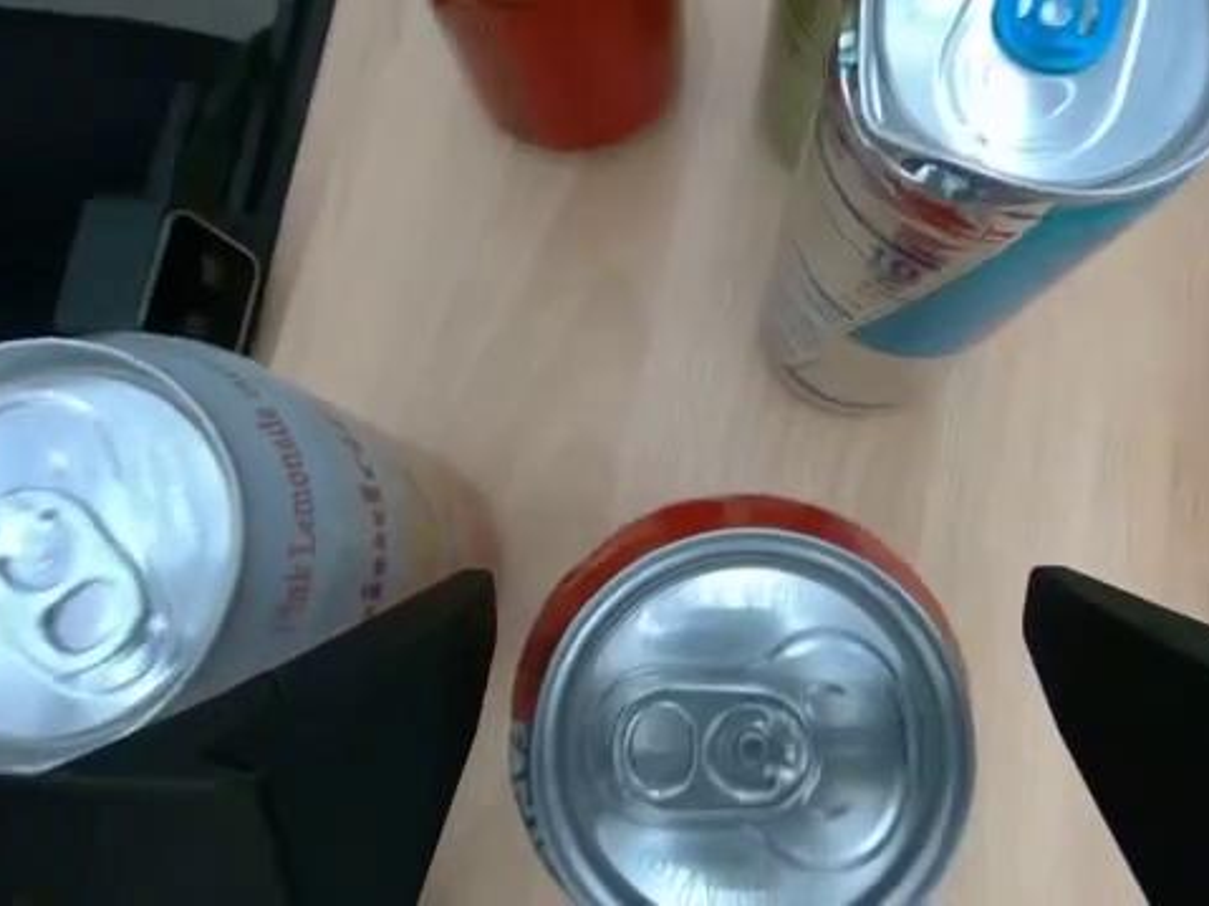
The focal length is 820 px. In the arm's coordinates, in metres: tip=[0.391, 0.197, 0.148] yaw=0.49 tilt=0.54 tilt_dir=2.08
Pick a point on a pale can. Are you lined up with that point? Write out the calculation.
Pale can: pixel (79, 579)
Going straight down, the gripper lands at: (771, 596)
Offset right in the picture ≈ -0.085 m
Offset up in the picture ≈ 0.001 m
Picture right, in the arm's axes = (cos(yaw), sin(yaw)) = (cos(0.49), sin(0.49)) = (0.882, 0.471)
Picture up, in the arm's axes = (-sin(yaw), cos(yaw)) = (-0.471, 0.882)
Move = offset right × picture right + offset up × picture up = -0.085 × (0.882, 0.471) + 0.001 × (-0.471, 0.882) = (-0.075, -0.039) m
Target = tip + move = (0.391, 0.197) + (-0.075, -0.039) = (0.316, 0.158) m
Length of the move = √((-0.075)² + (-0.039)²) = 0.085 m
Lined up (within 0.02 m)? 0.085 ≥ 0.02, so no
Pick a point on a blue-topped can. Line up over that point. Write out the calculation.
Blue-topped can: pixel (1018, 150)
Going straight down, the gripper lands at: (771, 596)
Offset right in the picture ≈ 0.030 m
Offset up in the picture ≈ 0.054 m
Picture right, in the arm's axes = (cos(yaw), sin(yaw)) = (cos(0.49), sin(0.49)) = (0.882, 0.471)
Picture up, in the arm's axes = (-sin(yaw), cos(yaw)) = (-0.471, 0.882)
Move = offset right × picture right + offset up × picture up = 0.030 × (0.882, 0.471) + 0.054 × (-0.471, 0.882) = (0.001, 0.062) m
Target = tip + move = (0.391, 0.197) + (0.001, 0.062) = (0.392, 0.259) m
Length of the move = √(0.001² + 0.062²) = 0.062 m
Lined up before the move (within 0.02 m)? 0.062 ≥ 0.02, so no
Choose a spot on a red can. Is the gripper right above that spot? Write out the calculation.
Red can: pixel (745, 730)
Going straight down, the gripper lands at: (771, 596)
Offset right in the picture ≈ -0.004 m
Offset up in the picture ≈ -0.017 m
Picture right, in the arm's axes = (cos(yaw), sin(yaw)) = (cos(0.49), sin(0.49)) = (0.882, 0.471)
Picture up, in the arm's axes = (-sin(yaw), cos(yaw)) = (-0.471, 0.882)
Move = offset right × picture right + offset up × picture up = -0.004 × (0.882, 0.471) + (-0.017) × (-0.471, 0.882) = (0.004, -0.017) m
Target = tip + move = (0.391, 0.197) + (0.004, -0.017) = (0.395, 0.180) m
Length of the move = √(0.004² + (-0.017)²) = 0.017 m
Lined up (within 0.02 m)? 0.017 < 0.02, so yes
